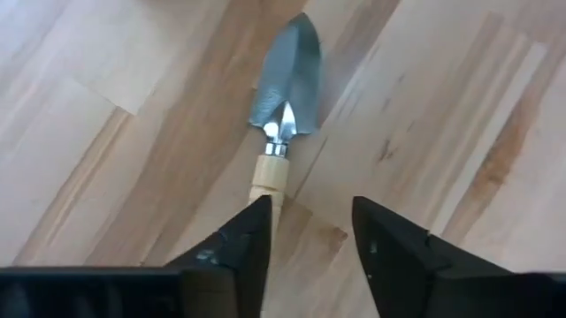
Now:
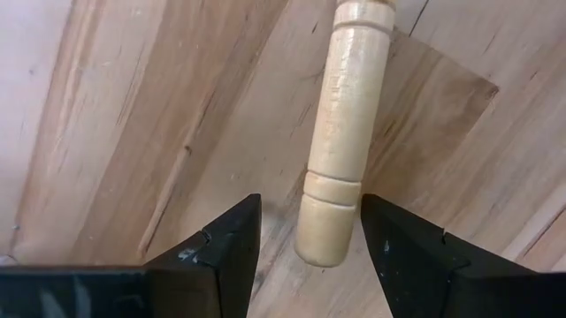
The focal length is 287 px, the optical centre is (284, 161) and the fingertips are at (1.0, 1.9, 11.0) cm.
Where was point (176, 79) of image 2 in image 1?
[141, 216]
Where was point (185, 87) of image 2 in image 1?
[147, 221]
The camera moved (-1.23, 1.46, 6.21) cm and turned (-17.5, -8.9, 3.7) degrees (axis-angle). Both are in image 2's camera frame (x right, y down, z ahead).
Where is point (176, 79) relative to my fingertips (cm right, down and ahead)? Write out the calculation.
Same point in image 1: (141, 216)
Lens distortion: small
Without the rotation = (141, 216) rotated by (17.5, 8.9, -3.7) degrees = (196, 134)
Disparity in y = 134 − 79 = 55 px
Pixels from centre = 134 − 161 = -27 px
Depth = (focal length × move down − pixels from centre × move ahead) ÷ disparity = (287 × 1.46 − (-27) × 6.21) ÷ 55 = (419.02 − (-167.67)) ÷ 55 = 586.69 ÷ 55 = 10.7 cm
Right of the camera = (x − centre x) × depth ÷ focal length = (176 − 284) × 10.7 ÷ 287 = -4.0 cm
Down from the camera = (y − centre y) × depth ÷ focal length = (79 − 161) × 10.7 ÷ 287 = -3.1 cm
From the fingertips = (right, down, depth) − fingertips = (-4.0, -3.1, 10.7) − (1.0, 1.9, 11.0) = (-5.0, -5.0, -0.3) cm
If I closed now, would that point be between the fingertips? no
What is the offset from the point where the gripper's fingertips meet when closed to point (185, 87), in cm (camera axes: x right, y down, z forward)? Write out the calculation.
Same point in image 1: (147, 221)
Lens distortion: small
Without the rotation = (147, 221) rotated by (17.5, 8.9, -3.7) degrees = (202, 138)
Disparity in y = 138 − 87 = 51 px
Pixels from centre = 138 − 161 = -23 px
Depth = (focal length × move down − pixels from centre × move ahead) ÷ disparity = (287 × 1.46 − (-23) × 6.21) ÷ 51 = (419.02 − (-142.83)) ÷ 51 = 561.85 ÷ 51 = 11.0 cm
Right of the camera = (x − centre x) × depth ÷ focal length = (185 − 284) × 11.0 ÷ 287 = -3.8 cm
Down from the camera = (y − centre y) × depth ÷ focal length = (87 − 161) × 11.0 ÷ 287 = -2.8 cm
From the fingertips = (right, down, depth) − fingertips = (-3.8, -2.8, 11.0) − (1.0, 1.9, 11.0) = (-4.8, -4.7, 0.0) cm
If I closed now, would that point be between the fingertips? no
